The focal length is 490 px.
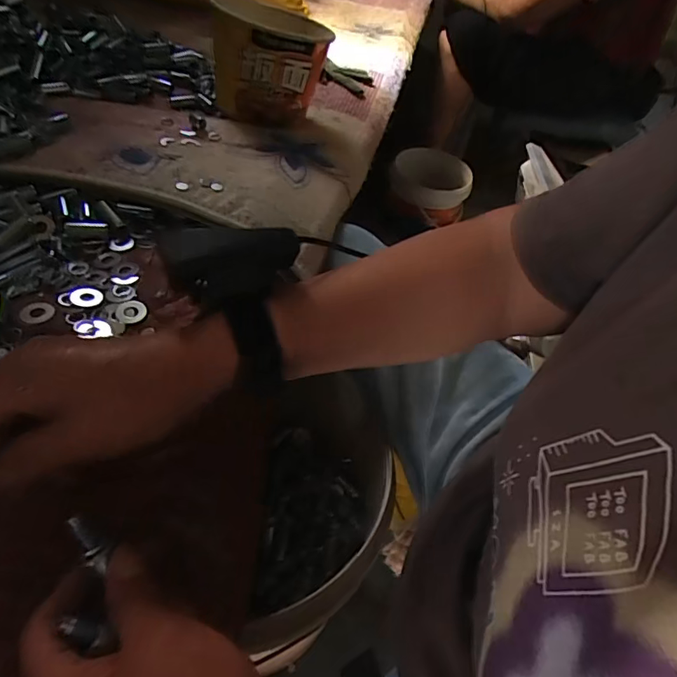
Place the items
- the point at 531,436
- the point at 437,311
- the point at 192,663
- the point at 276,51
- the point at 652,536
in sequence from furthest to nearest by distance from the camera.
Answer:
1. the point at 276,51
2. the point at 437,311
3. the point at 531,436
4. the point at 192,663
5. the point at 652,536

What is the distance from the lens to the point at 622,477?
18.9 cm

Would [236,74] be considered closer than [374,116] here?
Yes

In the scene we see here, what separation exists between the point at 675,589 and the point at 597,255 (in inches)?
6.21

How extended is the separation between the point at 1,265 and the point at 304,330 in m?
0.276

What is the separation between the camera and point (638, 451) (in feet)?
0.613

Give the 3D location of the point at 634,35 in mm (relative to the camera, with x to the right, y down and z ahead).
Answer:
(712, -727, 1148)

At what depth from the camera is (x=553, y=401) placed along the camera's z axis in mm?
238

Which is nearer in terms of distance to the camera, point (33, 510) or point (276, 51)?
point (33, 510)

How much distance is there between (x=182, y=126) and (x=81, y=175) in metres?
0.158

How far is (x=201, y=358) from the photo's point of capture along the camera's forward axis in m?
0.236

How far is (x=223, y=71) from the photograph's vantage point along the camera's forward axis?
22.04 inches

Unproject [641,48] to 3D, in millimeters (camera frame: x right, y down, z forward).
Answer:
(767, -734, 1210)

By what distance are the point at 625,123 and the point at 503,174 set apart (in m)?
0.385

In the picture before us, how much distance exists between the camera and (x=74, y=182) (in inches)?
17.16

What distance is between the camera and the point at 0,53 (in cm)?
54.8

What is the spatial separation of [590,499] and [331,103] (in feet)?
2.107

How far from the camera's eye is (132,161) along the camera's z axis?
1.518ft

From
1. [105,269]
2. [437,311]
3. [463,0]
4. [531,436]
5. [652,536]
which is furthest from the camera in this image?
[463,0]

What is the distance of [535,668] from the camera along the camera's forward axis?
18.1cm

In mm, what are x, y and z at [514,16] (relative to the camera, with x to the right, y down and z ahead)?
(403, -736, 1097)

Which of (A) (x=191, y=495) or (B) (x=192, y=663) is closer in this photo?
(B) (x=192, y=663)

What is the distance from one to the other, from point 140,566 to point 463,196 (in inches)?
45.01
